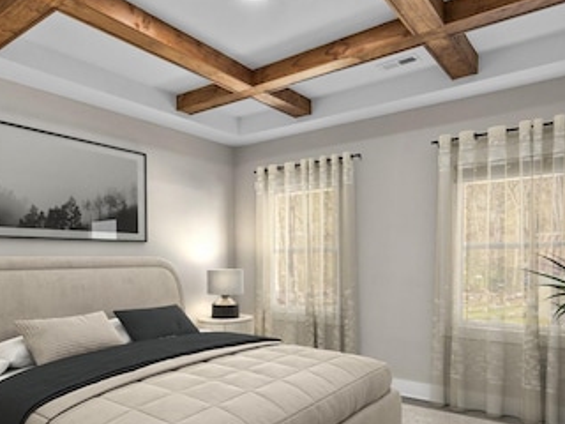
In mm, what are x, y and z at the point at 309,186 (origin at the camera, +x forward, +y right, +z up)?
(4774, 246, 233)

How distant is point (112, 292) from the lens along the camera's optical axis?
3.71 metres

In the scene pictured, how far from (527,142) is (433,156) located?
2.31ft

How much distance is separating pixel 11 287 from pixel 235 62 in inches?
89.4

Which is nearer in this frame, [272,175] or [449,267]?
[449,267]

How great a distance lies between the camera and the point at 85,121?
385cm

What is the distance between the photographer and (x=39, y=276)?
3.26 metres

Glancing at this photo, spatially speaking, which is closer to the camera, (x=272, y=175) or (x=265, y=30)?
(x=265, y=30)

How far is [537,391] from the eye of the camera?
3506 millimetres

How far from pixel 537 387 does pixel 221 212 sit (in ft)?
10.8

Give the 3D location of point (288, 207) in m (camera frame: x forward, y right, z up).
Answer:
(4.90, 0.04, 0.03)

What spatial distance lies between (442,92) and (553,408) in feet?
8.02

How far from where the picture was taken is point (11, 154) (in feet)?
10.9

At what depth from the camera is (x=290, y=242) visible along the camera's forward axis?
4.89m

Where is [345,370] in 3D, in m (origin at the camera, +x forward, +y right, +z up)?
(2.77, 0.36, -0.93)

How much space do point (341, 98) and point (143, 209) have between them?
203 centimetres

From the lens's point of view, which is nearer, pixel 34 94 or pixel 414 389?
pixel 34 94

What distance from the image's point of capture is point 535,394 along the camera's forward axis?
3.50m

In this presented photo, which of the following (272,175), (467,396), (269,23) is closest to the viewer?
(269,23)

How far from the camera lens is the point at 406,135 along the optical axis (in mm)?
4343

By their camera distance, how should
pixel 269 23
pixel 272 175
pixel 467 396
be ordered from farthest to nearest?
pixel 272 175 → pixel 467 396 → pixel 269 23

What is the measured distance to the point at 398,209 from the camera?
433 cm

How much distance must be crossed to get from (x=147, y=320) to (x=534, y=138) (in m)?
3.14
